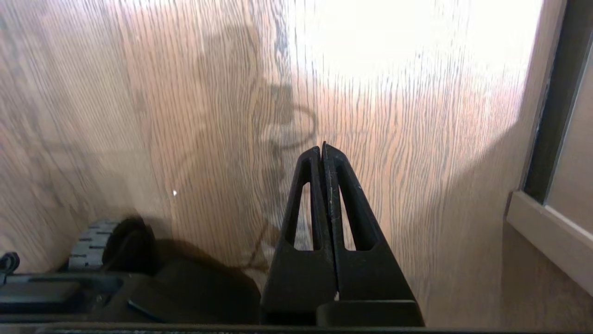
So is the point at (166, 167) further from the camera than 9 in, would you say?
Yes
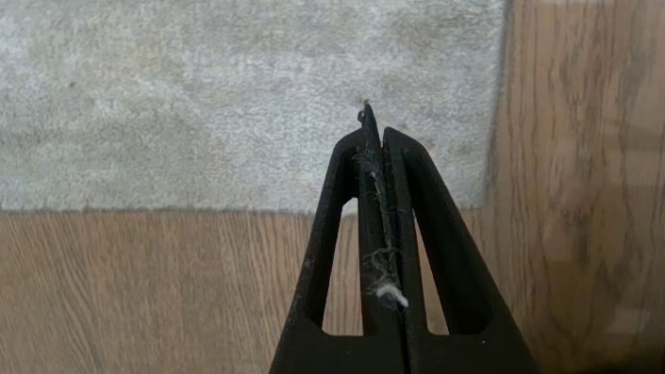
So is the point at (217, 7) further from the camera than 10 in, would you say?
Yes
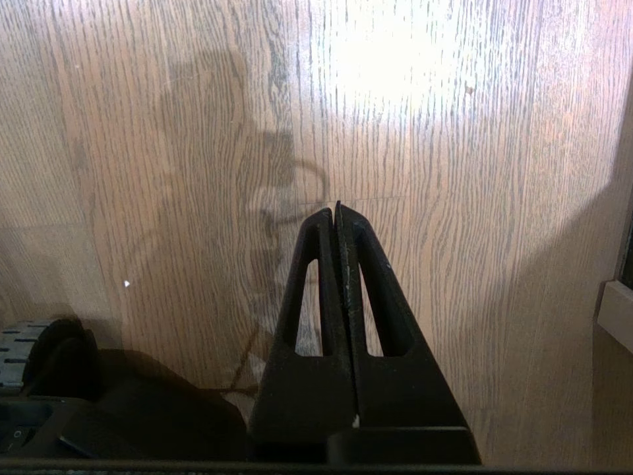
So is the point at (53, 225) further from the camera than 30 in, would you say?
No
